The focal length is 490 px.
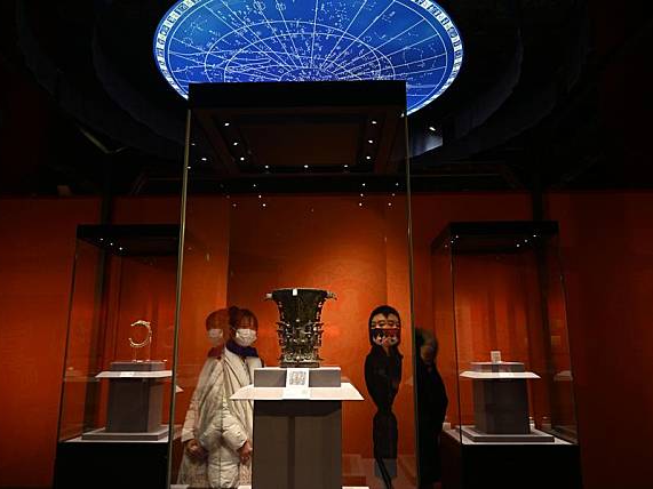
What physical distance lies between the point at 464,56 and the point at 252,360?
2.40 metres

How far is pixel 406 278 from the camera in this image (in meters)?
2.62

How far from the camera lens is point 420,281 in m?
3.96

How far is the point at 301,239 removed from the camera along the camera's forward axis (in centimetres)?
276

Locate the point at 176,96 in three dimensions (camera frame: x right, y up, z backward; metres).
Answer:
(-1.17, 1.15, -3.75)

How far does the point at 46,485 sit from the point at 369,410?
2985 millimetres

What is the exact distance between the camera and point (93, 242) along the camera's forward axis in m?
3.61

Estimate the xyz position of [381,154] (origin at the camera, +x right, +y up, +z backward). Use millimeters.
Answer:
(321, 526, -2850)

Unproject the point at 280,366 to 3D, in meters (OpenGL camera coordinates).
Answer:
(-0.23, -0.62, -2.48)

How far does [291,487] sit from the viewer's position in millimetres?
2186

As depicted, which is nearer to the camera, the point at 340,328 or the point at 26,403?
the point at 340,328

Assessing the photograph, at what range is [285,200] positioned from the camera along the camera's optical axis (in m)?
2.79

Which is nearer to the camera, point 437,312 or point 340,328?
point 340,328

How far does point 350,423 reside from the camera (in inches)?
97.7

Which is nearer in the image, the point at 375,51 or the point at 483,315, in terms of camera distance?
the point at 375,51

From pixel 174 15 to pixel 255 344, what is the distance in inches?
70.7

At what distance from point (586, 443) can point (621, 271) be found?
1404 millimetres

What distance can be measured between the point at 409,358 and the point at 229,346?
0.98 meters

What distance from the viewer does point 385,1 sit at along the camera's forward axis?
93.2 inches

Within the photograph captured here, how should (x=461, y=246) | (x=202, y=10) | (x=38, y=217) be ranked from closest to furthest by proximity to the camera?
1. (x=202, y=10)
2. (x=461, y=246)
3. (x=38, y=217)

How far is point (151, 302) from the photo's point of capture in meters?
3.68

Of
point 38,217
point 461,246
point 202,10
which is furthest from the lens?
point 38,217

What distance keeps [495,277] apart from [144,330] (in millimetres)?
2644
